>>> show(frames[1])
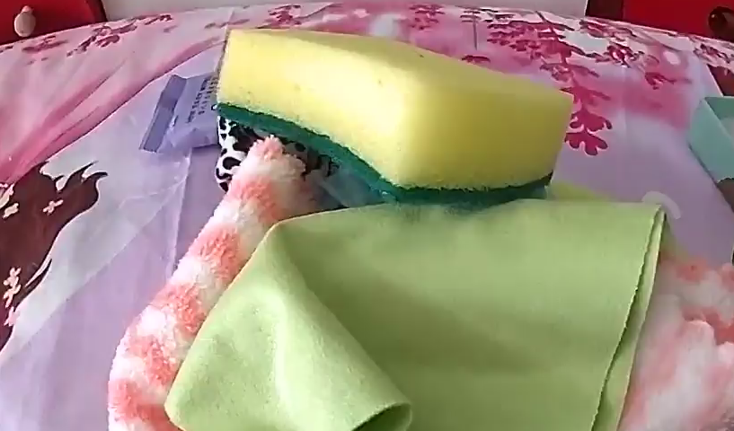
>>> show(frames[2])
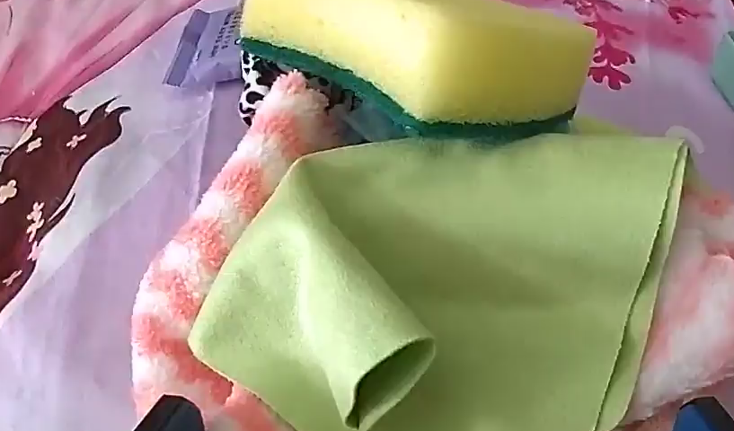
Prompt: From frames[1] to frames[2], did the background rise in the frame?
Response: Yes.

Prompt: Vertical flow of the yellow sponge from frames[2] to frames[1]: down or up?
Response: Down.

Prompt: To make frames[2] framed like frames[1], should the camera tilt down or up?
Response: Up.

